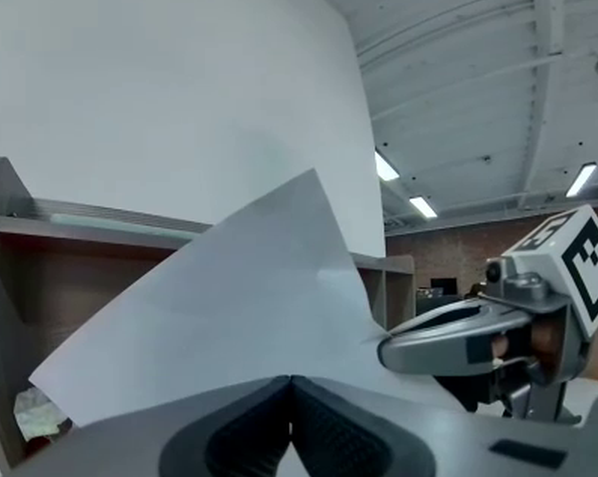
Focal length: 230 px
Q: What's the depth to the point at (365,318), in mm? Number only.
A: 150
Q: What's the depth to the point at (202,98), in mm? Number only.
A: 381
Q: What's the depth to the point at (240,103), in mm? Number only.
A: 447
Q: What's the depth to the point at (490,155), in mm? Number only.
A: 2594
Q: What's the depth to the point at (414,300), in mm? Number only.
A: 674
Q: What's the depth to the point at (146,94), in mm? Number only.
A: 304
